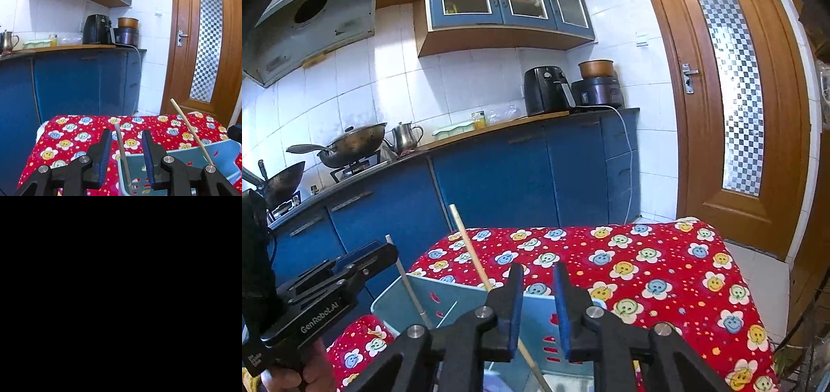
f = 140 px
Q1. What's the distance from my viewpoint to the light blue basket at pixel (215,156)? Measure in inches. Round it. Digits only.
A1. 7

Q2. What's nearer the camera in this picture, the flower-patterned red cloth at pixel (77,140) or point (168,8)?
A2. flower-patterned red cloth at pixel (77,140)

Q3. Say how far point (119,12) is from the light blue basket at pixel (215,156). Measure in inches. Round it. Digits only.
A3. 68

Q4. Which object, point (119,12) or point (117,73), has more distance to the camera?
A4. point (119,12)

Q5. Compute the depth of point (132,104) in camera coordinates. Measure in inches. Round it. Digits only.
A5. 61

